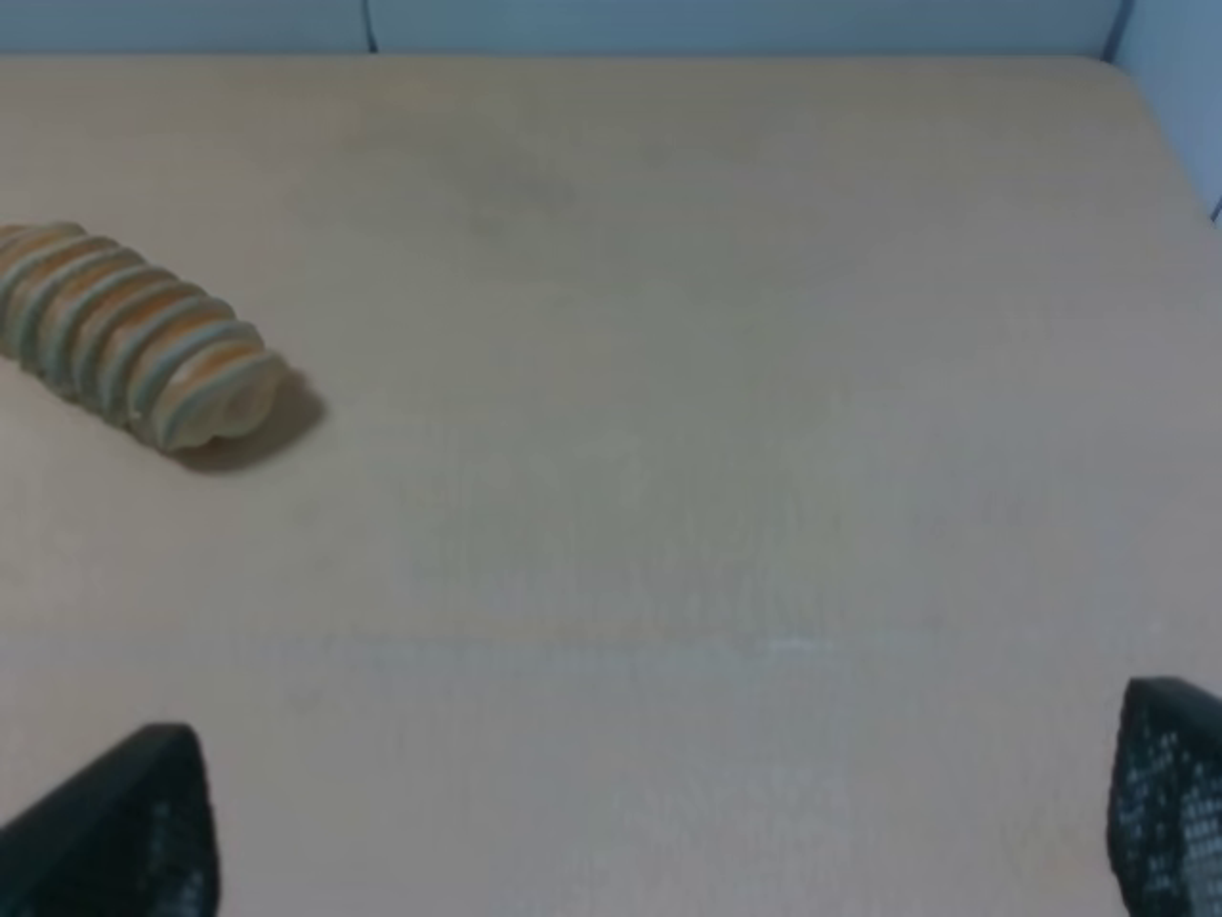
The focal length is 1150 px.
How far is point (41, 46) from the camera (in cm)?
65.0
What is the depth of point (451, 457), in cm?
44.4
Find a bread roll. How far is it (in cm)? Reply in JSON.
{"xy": [136, 352], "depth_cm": 41.9}
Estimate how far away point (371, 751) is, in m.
0.360
